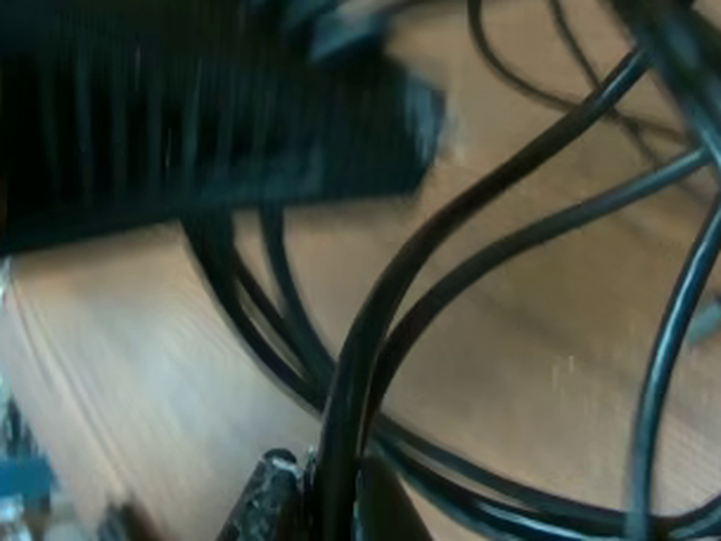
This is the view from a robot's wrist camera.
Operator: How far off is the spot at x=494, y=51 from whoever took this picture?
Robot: Approximately 451mm
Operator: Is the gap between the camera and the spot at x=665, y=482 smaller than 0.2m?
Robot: No
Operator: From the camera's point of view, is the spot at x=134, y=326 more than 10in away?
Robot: Yes
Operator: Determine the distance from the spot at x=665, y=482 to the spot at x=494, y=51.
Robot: Approximately 253mm
